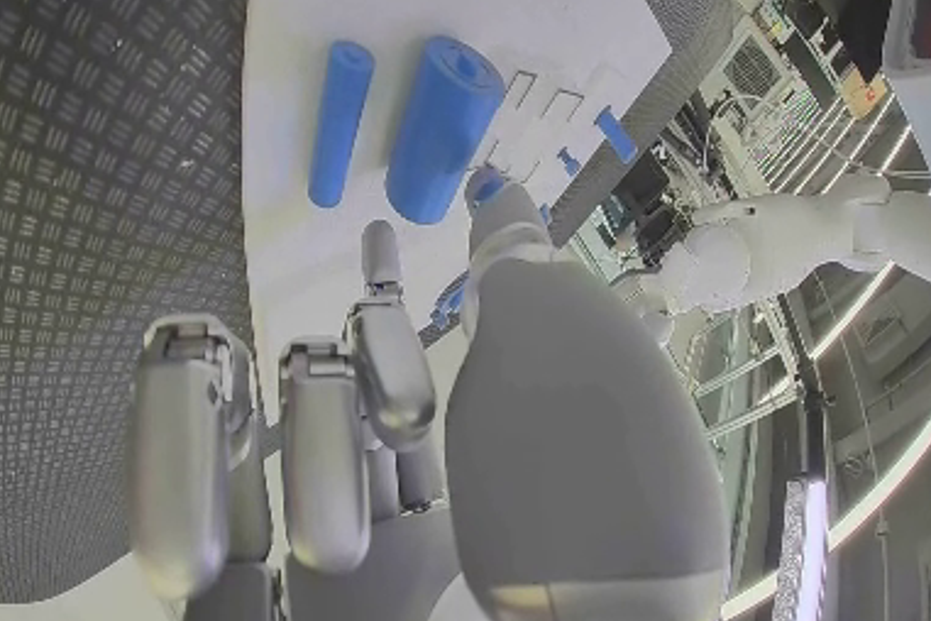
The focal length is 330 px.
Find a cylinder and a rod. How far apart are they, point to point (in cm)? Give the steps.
Cylinder: at (443, 128), depth: about 11.2 cm
Rod: at (338, 118), depth: about 9.6 cm
Gap in the image plane: about 3.4 cm
Depth gap = 11.2 - 9.6 = 1.6 cm
Straight-line distance = sqrt(gap in the image plane^2 + depth gap^2) = sqrt(3.4^2 + 1.6^2) = 3.8 cm
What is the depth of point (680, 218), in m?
1.520
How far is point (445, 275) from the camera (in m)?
0.355
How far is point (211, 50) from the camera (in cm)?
6.5
